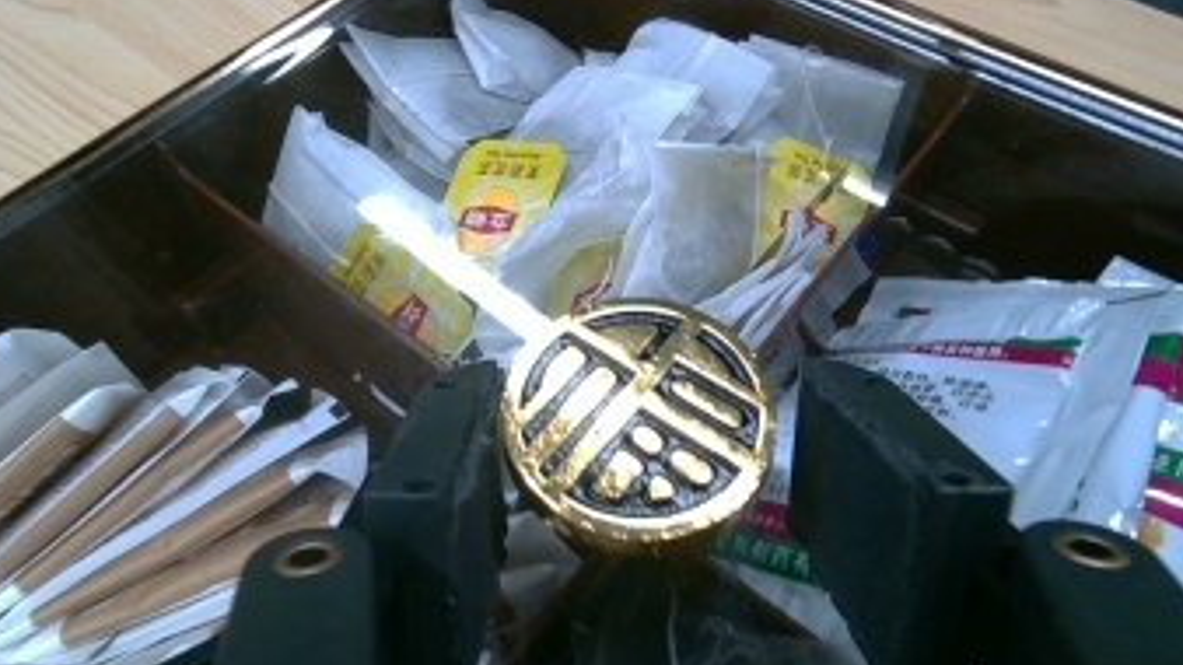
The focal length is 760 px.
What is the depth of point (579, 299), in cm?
14.7
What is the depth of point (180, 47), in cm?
26.6
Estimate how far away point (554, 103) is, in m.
0.177
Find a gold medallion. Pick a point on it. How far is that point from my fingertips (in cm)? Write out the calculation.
Where the fingertips would meet: at (643, 408), depth ≈ 11.2 cm
Gold medallion: at (638, 421), depth ≈ 9.1 cm
Forward = object depth − fingertip depth = 9.1 − 11.2 = -2.1 cm
Right of the fingertips ≈ -0.2 cm
Down from the fingertips ≈ 0.0 cm
Total distance = √(forward² + right² + down²) = √((-2.1)² + (-0.2)² + 0.0²) = 2.1 cm
